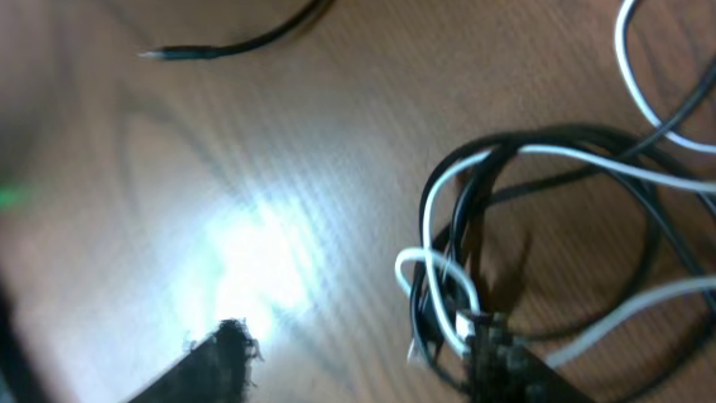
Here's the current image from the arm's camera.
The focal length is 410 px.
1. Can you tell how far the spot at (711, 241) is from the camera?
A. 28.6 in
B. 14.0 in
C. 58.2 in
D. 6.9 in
D
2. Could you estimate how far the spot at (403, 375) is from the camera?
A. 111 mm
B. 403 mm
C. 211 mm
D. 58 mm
C
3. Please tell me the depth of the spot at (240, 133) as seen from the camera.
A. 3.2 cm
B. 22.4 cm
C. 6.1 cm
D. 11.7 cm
B
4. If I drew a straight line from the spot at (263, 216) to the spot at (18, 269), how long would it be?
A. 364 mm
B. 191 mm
B
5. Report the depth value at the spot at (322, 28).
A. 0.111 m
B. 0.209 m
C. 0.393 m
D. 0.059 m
B
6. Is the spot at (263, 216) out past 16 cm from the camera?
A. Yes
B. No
A
